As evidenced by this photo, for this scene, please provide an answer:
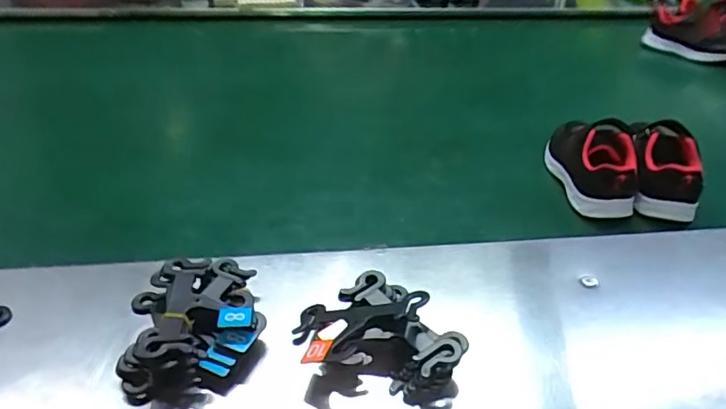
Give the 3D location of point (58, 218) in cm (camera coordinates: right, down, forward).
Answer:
(-86.0, 3.9, 150.9)

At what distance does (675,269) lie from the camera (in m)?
0.487

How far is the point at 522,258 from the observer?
48.6 cm

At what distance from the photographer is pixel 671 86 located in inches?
36.91

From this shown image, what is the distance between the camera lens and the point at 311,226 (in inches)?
28.79

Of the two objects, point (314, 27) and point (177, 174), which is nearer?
point (314, 27)

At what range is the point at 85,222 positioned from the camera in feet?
4.845

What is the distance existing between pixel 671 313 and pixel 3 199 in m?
1.638

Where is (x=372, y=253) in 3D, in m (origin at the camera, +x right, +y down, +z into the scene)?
(0.008, 0.044, 0.487)

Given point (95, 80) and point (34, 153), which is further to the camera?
point (34, 153)

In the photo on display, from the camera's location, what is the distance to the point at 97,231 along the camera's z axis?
1.458m

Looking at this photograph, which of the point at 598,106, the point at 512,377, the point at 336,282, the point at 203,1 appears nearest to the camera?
the point at 336,282

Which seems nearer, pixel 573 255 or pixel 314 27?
pixel 573 255

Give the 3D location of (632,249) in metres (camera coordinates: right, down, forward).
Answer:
(0.246, 0.041, 0.490)

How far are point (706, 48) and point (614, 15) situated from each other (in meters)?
0.194

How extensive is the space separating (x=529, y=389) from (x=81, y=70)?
4.010ft

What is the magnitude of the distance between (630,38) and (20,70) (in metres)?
1.390

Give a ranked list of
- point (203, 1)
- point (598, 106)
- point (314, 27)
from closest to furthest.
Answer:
point (598, 106) → point (314, 27) → point (203, 1)

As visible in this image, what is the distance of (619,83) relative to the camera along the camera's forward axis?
3.023 ft

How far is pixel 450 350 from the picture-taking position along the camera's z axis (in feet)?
1.199

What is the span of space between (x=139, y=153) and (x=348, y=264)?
1.050m

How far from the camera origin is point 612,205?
564mm

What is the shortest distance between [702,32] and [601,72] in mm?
243
